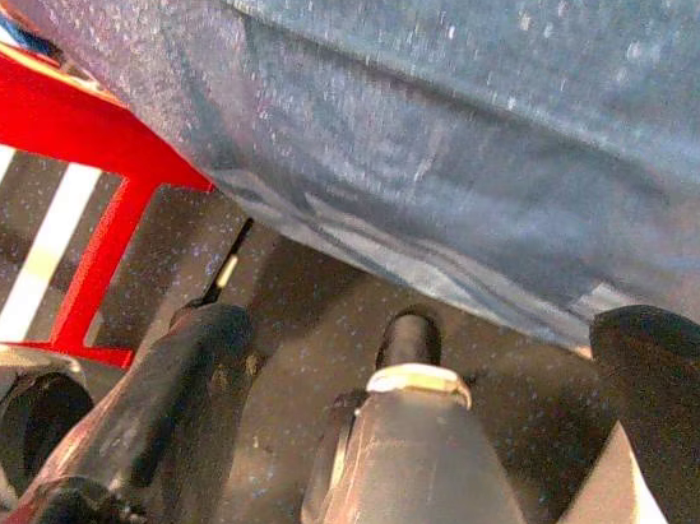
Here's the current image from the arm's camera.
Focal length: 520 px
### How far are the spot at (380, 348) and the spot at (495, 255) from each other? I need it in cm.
41.4

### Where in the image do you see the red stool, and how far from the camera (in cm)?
(60, 110), 44.3 cm

